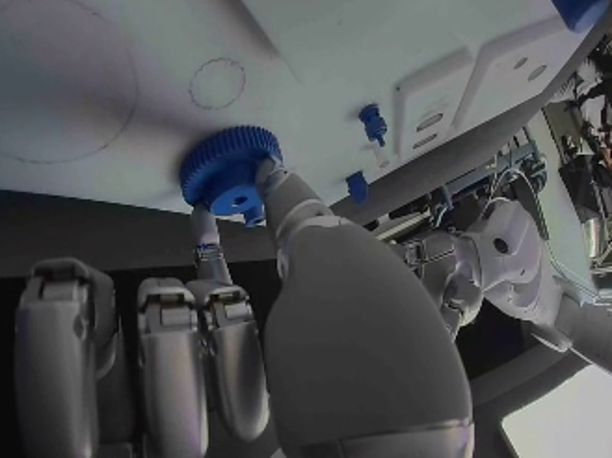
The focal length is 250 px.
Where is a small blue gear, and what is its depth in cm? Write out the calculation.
Pixel: (220, 172)
Edges: (216, 214), (242, 127)
Apparent span = √((242 − 216)² + (214 − 127)²) = 91 px
Real span ≈ 4.4 cm
Depth = focal length × real span ÷ apparent span = 250 × 4.4 ÷ 91 = 12.1 cm
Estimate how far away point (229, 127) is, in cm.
11.5
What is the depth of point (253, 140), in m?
0.120
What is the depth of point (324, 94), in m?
0.116
